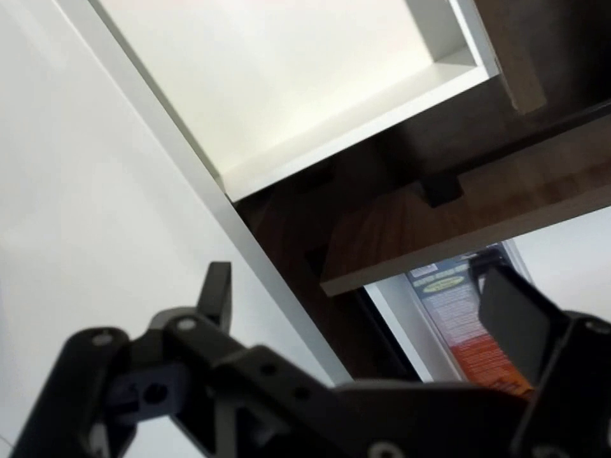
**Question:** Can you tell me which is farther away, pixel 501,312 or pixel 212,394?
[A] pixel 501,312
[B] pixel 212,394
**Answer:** [A] pixel 501,312

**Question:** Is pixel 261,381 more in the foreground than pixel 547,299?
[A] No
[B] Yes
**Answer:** [B] Yes

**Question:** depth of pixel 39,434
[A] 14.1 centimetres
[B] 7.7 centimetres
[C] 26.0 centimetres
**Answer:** [B] 7.7 centimetres

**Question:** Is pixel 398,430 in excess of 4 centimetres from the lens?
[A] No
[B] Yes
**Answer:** [B] Yes

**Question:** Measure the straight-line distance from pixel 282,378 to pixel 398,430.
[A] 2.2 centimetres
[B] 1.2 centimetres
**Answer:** [A] 2.2 centimetres

